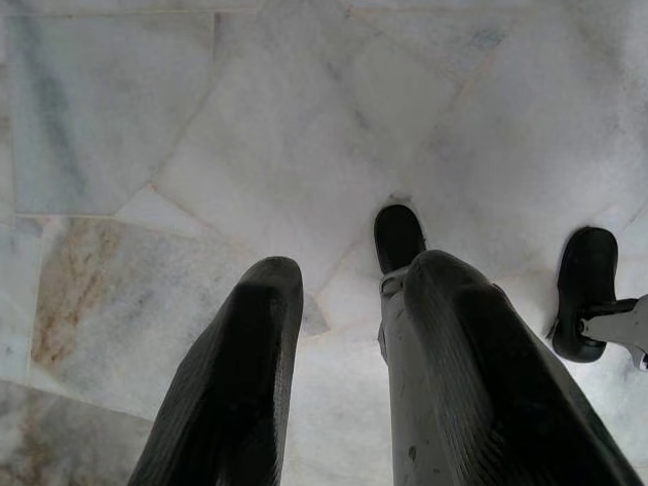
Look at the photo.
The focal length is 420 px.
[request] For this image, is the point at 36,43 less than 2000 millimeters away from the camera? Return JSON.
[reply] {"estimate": true}
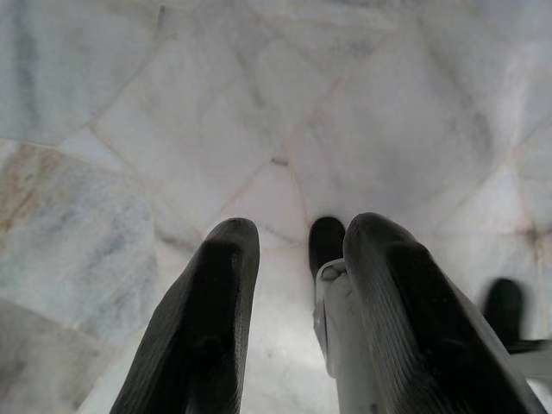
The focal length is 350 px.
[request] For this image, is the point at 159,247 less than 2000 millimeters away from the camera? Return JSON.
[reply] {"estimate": true}
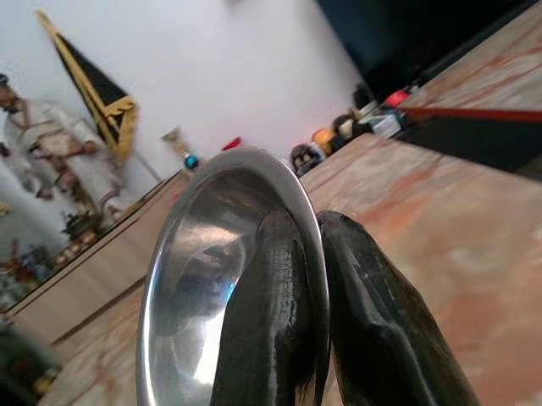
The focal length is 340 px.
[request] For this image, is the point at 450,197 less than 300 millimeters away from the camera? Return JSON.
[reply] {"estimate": false}
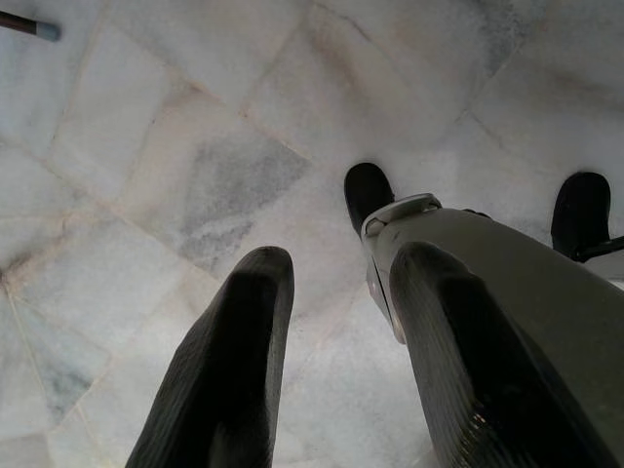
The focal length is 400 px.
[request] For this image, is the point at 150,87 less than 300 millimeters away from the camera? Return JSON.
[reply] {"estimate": false}
